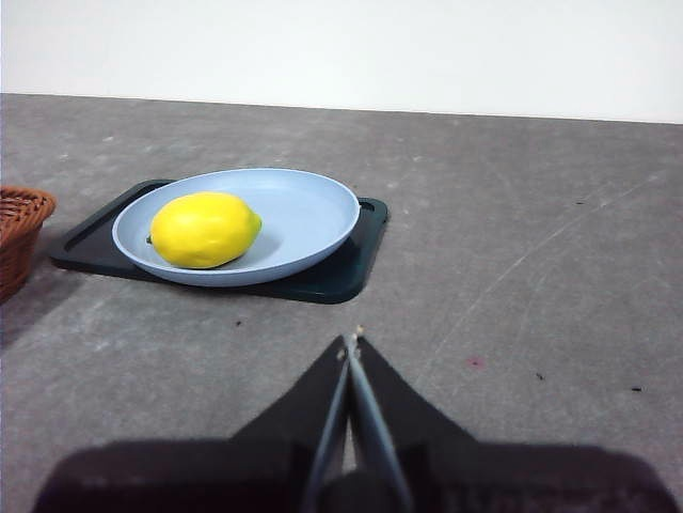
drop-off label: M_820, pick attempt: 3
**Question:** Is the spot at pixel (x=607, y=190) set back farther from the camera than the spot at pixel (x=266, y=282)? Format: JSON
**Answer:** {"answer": true}

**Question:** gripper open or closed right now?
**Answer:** The gripper looks closed, with its fingertips together.

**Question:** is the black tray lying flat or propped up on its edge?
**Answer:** It's lying flat on the table.

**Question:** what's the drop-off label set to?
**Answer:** M_820

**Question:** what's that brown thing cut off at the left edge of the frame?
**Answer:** A woven wicker basket

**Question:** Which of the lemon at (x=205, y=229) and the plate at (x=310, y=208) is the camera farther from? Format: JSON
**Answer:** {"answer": "plate"}

